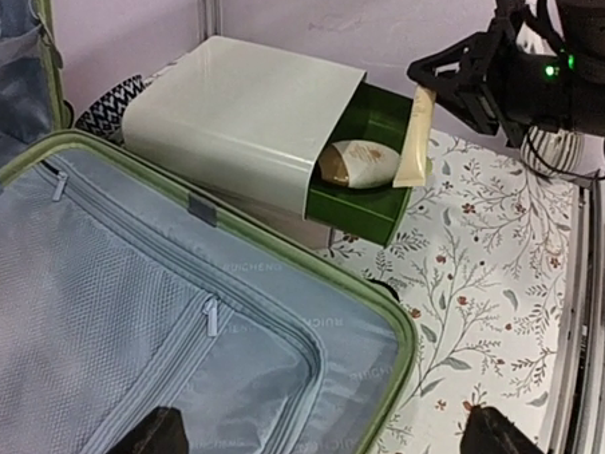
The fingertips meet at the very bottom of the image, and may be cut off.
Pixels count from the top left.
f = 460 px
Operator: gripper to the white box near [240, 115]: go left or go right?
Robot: Left.
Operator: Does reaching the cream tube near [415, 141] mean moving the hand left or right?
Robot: Right.
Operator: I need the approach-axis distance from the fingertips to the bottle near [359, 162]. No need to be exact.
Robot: 35 cm.
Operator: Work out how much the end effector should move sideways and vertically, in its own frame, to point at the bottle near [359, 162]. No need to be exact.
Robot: 3 cm to the right and 7 cm down.
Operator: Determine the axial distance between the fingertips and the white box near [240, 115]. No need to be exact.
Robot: 33 cm.
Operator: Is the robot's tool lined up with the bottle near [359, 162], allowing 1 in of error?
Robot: No.
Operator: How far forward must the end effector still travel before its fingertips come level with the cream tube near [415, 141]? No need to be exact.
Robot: 29 cm.
